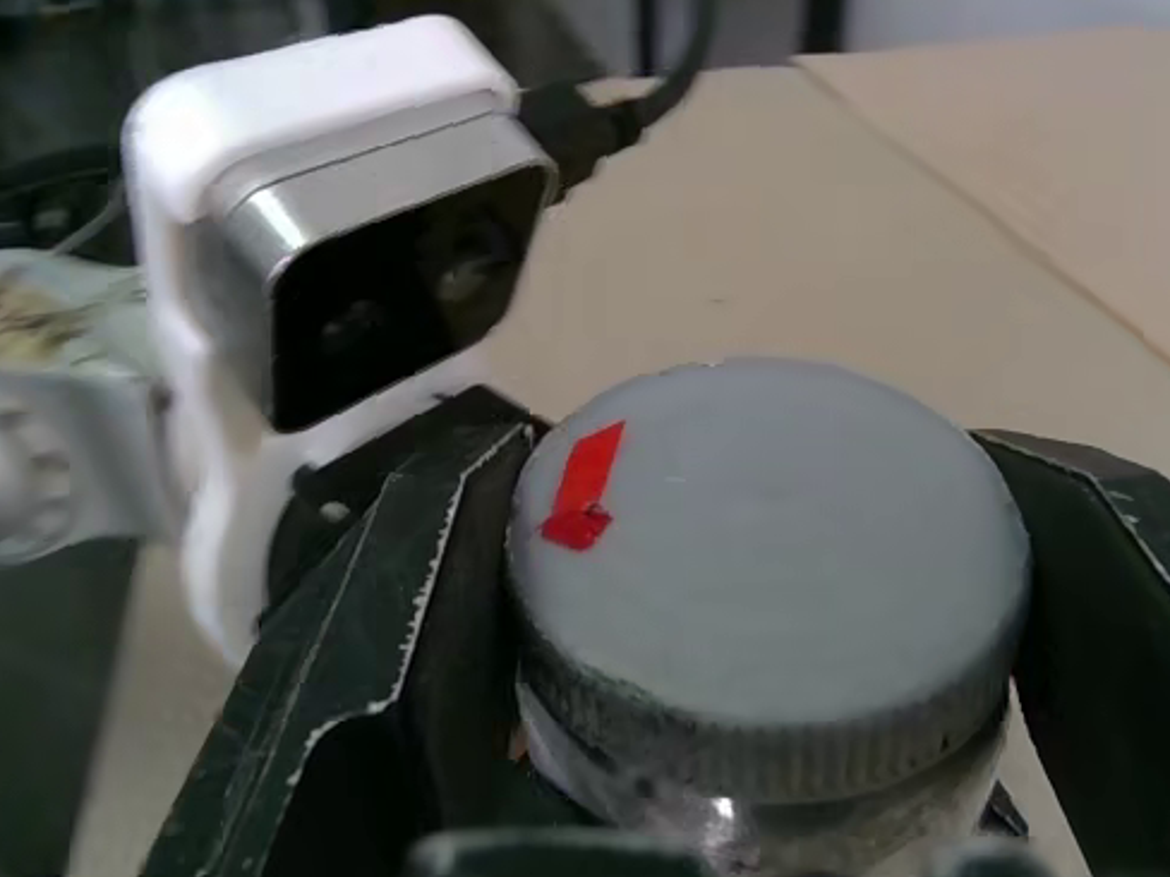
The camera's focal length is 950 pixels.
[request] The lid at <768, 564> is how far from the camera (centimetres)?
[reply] About 7.8 cm.
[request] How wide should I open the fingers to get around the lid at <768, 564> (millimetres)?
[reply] Looks like 43 mm.
